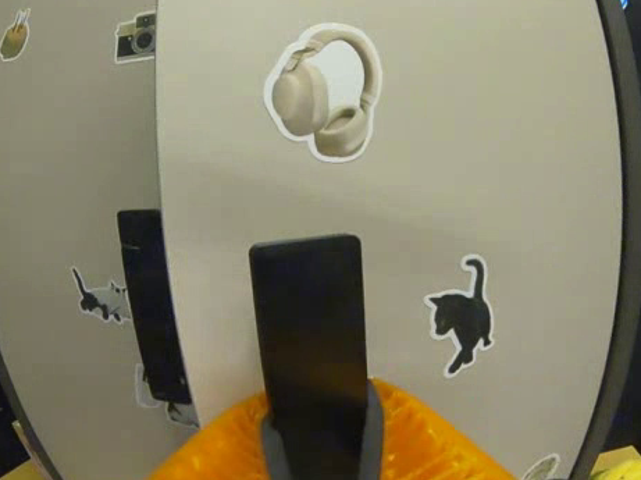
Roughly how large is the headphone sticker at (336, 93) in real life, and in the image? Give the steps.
Real span ≈ 3.5 cm
Edges: (266, 79), (375, 101)
Apparent span = √((375 − 266)² + (101 − 79)²) = 111 px
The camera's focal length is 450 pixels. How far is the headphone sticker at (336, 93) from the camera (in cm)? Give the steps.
Distance from the camera = focal length × real span / apparent span = 450 × 3.5 / 111 = 14.2 cm
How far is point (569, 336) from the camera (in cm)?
15.0
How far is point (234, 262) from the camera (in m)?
0.128
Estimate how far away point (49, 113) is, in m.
0.253
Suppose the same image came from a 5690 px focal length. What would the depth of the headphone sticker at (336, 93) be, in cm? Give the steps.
Distance from the camera = focal length × real span / apparent span = 5690 × 3.5 / 111 = 179.4 cm
